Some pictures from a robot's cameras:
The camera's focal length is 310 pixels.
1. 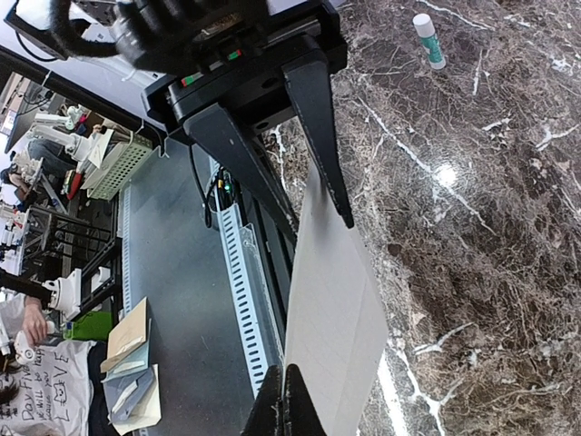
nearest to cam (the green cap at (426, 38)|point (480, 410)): point (480, 410)
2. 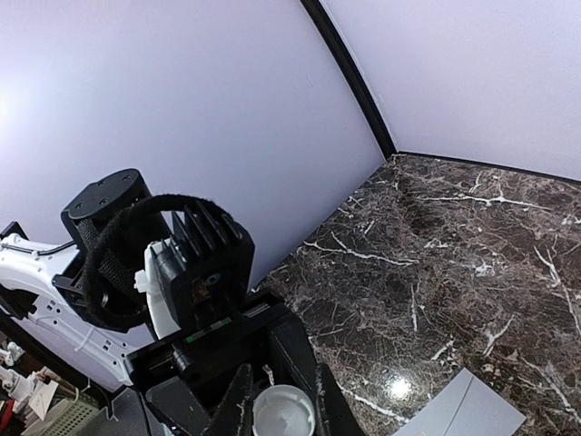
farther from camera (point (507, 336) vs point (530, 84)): point (530, 84)
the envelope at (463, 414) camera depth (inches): 10.8
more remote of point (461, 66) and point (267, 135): point (267, 135)
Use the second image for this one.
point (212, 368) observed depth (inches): 5.9
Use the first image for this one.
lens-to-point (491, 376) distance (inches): 9.5
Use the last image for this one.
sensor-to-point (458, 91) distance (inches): 20.7
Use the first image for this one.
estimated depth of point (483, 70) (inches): 12.9
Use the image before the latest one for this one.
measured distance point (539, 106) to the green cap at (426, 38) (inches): 6.6
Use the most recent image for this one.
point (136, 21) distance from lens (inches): 19.2
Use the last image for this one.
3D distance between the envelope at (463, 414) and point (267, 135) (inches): 24.7
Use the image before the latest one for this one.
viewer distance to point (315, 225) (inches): 5.1
